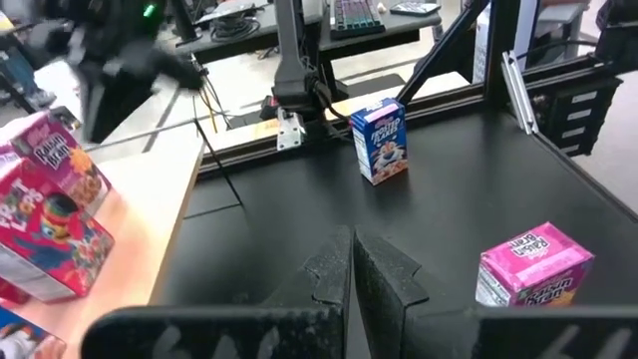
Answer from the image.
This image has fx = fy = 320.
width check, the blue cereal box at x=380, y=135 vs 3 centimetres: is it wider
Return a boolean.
true
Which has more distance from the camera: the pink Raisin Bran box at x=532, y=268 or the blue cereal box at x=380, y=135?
the blue cereal box
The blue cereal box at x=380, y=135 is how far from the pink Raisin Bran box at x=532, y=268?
287 millimetres
